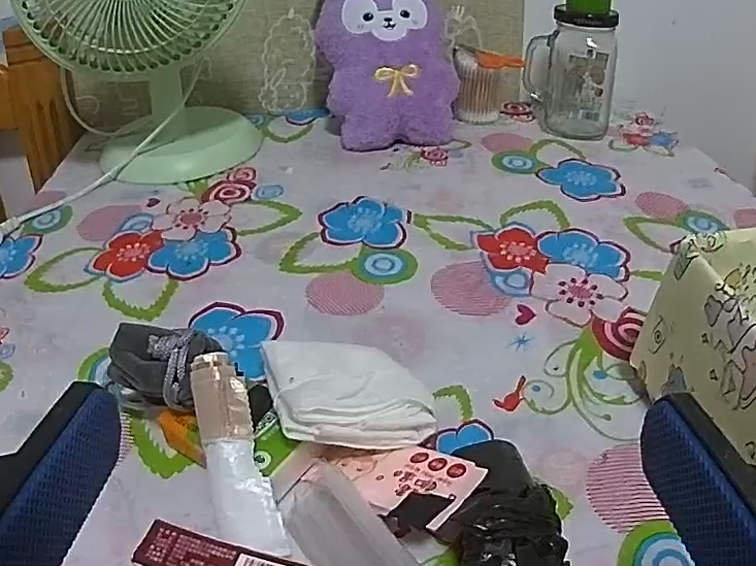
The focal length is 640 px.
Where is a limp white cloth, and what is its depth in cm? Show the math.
Location: (346, 392)
Edges: (269, 389), (434, 403)
Size in pixels = sqrt((434 - 269)**2 + (403 - 389)**2) = 166 px
Actual size ~ 7.8 cm
Distance = focal length * actual size / size in pixels = 640 * 7.8 / 166 = 30.1 cm
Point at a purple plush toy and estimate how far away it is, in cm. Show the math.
Location: (388, 55)
Edges: (329, 67), (449, 42)
Size in pixels = sqrt((449 - 329)**2 + (67 - 42)**2) = 123 px
Actual size ~ 13.0 cm
Distance = focal length * actual size / size in pixels = 640 * 13.0 / 123 = 67.6 cm
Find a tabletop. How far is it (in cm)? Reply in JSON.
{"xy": [371, 250], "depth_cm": 48.0}
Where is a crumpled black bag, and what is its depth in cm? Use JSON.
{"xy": [511, 560], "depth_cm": 21.4}
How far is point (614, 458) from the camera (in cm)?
29.2
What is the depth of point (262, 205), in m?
0.54
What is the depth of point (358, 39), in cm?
63.7
